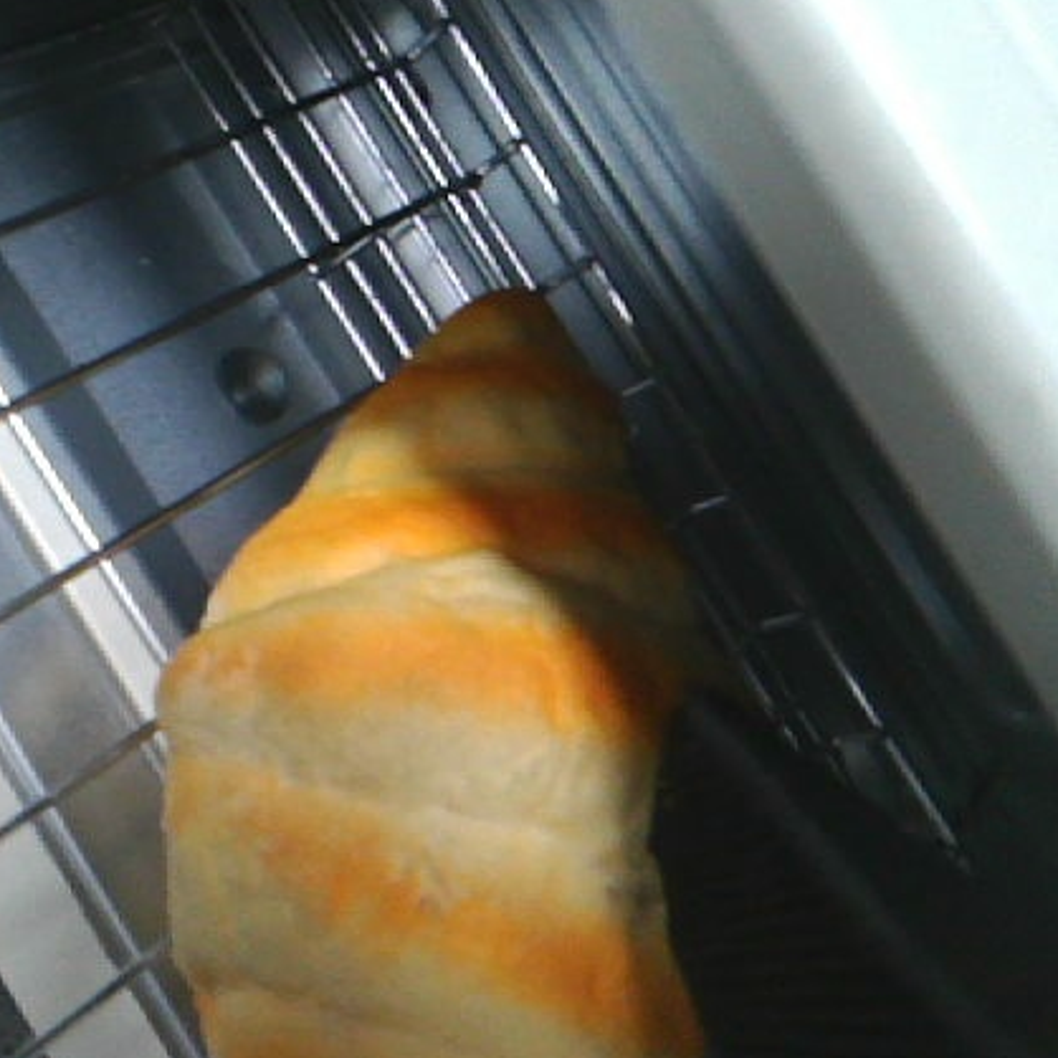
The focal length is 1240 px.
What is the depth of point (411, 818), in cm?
12.9
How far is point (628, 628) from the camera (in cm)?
13.7
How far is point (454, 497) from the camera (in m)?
0.139
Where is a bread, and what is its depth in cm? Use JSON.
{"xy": [441, 725], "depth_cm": 13.0}
